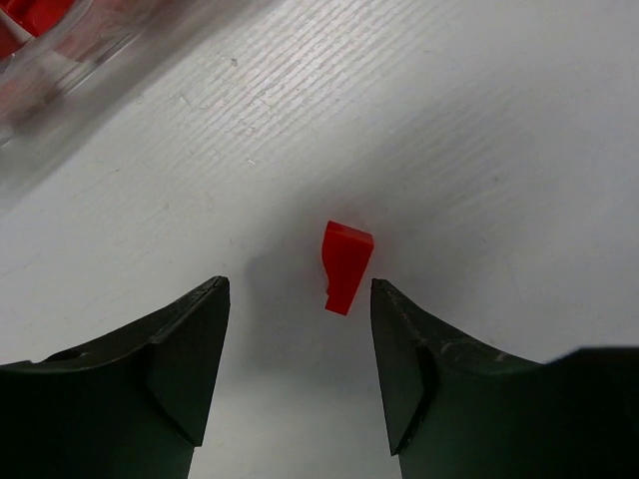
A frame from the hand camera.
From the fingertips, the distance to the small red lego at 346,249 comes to 24mm.
